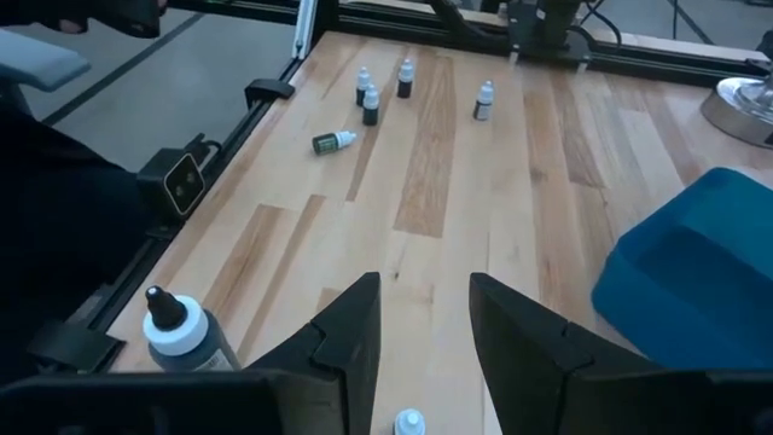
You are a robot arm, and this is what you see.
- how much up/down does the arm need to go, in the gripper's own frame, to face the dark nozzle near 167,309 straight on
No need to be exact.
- down by 5cm
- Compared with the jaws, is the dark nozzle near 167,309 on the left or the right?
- left
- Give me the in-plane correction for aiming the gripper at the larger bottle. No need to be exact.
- left by 11cm, then down by 7cm
